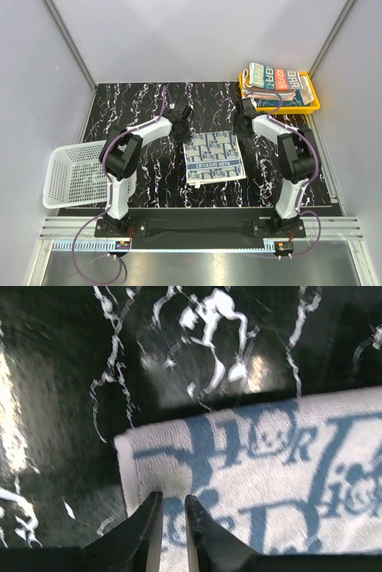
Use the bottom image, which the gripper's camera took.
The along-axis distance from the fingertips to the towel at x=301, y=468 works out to 2.4 cm.
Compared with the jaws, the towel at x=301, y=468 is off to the right.
